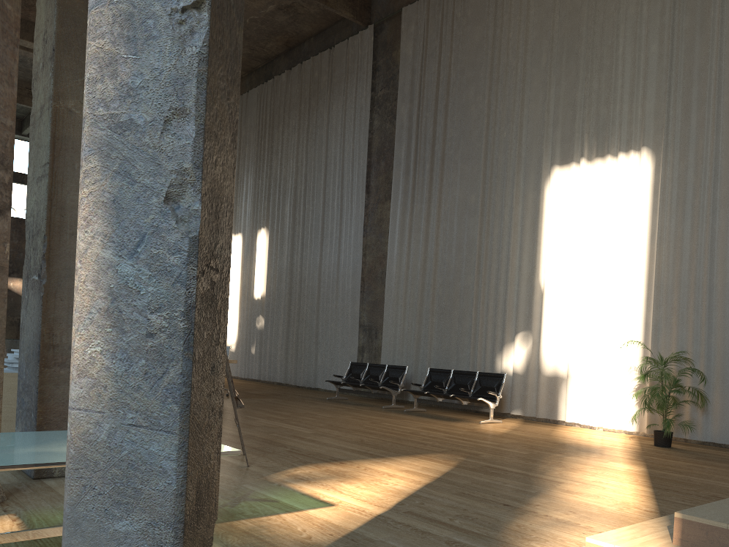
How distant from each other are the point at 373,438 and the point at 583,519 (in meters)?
3.84

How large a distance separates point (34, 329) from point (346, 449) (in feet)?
11.1

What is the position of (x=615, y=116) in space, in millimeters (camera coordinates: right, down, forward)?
(4023, -2478, 10715)

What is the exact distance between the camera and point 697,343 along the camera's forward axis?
9107mm

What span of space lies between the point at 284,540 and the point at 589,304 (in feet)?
27.0

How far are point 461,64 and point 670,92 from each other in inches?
181

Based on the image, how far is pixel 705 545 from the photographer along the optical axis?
121 inches

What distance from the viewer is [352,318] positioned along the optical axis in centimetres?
1519

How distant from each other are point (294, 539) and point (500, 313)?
893 cm

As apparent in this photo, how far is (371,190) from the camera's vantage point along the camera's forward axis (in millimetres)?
15489

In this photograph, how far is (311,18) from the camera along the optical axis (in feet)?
56.5

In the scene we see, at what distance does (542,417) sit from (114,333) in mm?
10180

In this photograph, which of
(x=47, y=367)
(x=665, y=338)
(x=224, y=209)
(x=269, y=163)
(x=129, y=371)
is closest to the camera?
(x=129, y=371)

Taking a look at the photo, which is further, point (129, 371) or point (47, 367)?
point (47, 367)

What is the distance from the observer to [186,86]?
67.5 inches

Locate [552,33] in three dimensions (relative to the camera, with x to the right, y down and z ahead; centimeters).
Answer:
(327, -414, 1186)

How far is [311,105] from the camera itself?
17.6 m

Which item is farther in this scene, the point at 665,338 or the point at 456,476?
the point at 665,338

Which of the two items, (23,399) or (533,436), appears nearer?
(23,399)

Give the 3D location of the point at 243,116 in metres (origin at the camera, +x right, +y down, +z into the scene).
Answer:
(-3.66, -4.71, 20.35)

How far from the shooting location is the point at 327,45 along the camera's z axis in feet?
57.6

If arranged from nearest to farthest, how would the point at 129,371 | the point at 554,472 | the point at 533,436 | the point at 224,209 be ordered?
the point at 129,371 → the point at 224,209 → the point at 554,472 → the point at 533,436

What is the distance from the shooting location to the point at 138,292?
5.45 feet
